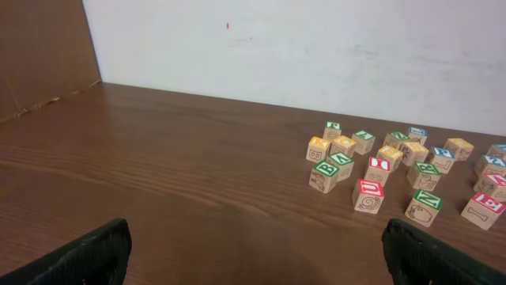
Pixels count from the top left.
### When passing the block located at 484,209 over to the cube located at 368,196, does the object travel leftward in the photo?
yes

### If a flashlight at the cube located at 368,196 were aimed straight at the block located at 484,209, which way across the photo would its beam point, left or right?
right

